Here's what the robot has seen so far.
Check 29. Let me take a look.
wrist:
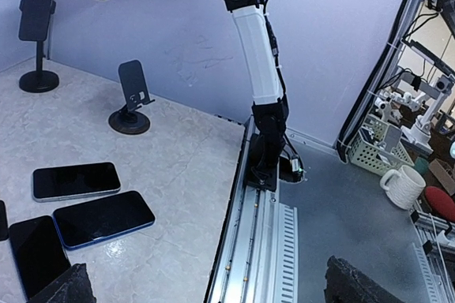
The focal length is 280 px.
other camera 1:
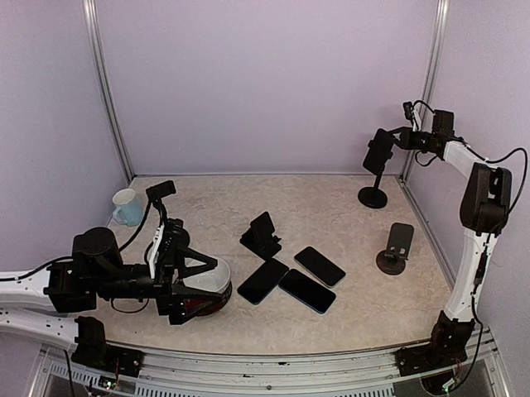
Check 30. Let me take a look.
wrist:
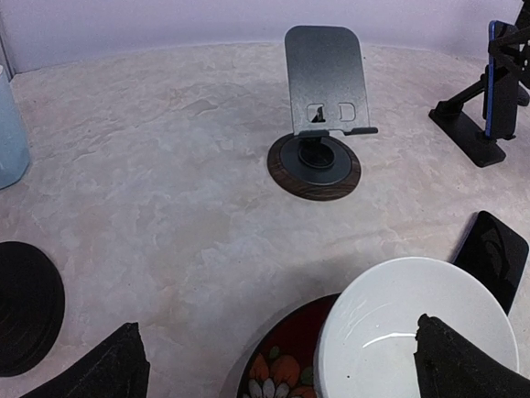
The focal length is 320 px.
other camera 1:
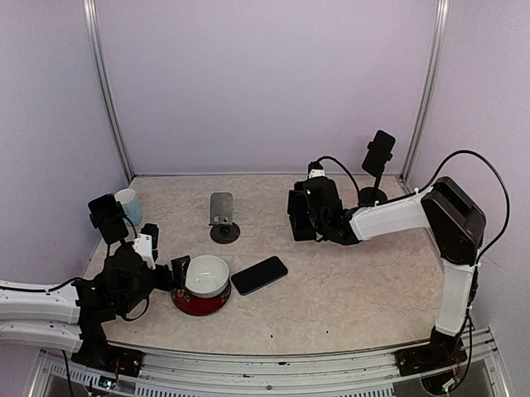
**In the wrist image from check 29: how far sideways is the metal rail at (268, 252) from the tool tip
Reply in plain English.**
That's 10.0 cm right.

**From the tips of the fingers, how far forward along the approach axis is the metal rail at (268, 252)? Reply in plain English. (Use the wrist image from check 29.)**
Approx. 23.2 cm.

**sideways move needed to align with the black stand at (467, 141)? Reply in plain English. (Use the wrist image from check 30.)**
About 25.6 cm right, I think.

